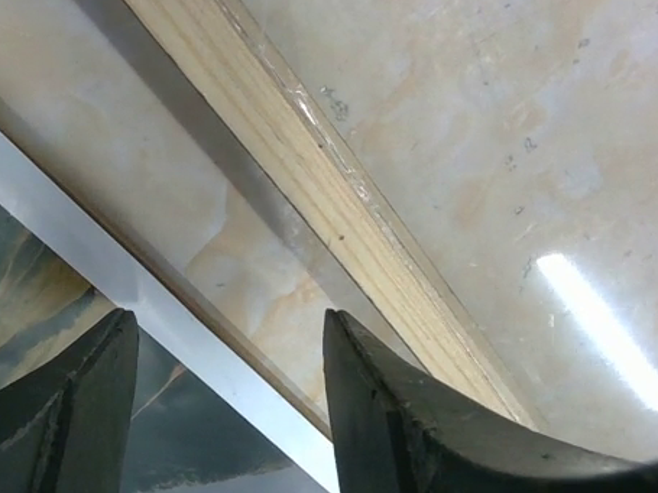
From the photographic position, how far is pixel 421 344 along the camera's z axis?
0.570 feet

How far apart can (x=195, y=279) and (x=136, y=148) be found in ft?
0.128

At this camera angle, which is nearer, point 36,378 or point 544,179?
point 36,378

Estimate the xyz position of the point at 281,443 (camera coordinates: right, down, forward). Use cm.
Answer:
(-1.5, 5.9, 18.9)

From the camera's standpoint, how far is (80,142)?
14.0 cm

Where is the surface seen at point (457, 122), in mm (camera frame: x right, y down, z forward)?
(33, -33, 171)

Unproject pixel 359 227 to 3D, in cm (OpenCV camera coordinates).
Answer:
(0.7, -0.4, 15.2)

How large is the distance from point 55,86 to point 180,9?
1.45 inches

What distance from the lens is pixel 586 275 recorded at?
0.676 feet

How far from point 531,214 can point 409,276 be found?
0.047 m

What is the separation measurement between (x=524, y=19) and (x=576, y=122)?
34mm

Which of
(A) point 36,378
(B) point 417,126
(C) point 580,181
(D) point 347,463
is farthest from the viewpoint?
(C) point 580,181

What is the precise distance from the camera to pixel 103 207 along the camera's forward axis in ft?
0.486

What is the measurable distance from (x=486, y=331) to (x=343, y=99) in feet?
0.292

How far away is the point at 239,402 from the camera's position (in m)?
0.179

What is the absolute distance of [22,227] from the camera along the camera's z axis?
139 mm

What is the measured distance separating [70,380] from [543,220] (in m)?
0.145

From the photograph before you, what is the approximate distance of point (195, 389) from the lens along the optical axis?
17.3cm

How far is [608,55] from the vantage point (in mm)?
177

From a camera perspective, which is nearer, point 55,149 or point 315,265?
point 55,149

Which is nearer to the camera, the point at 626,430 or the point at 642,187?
the point at 642,187

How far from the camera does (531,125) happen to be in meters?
0.178

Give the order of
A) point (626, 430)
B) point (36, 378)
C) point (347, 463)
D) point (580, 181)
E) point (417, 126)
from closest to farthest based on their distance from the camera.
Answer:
point (36, 378) < point (347, 463) < point (417, 126) < point (580, 181) < point (626, 430)
